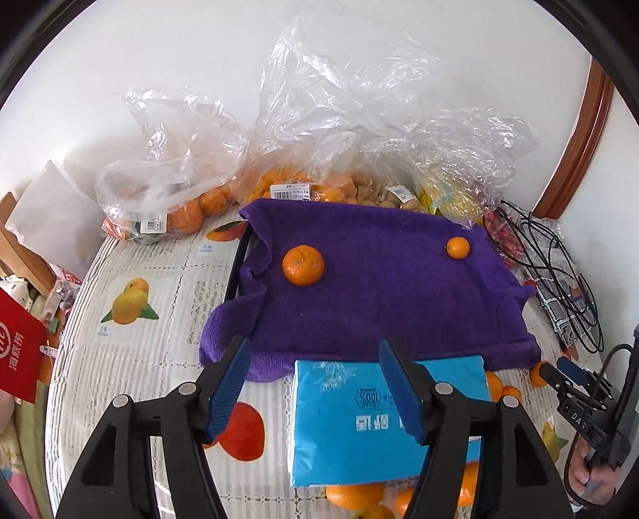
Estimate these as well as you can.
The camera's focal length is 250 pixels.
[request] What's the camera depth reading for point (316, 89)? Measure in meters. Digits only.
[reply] 0.132
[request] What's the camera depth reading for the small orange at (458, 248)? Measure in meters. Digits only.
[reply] 0.294
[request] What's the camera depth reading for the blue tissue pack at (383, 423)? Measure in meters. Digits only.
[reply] 0.128
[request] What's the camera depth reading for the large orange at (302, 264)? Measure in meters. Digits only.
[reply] 0.242
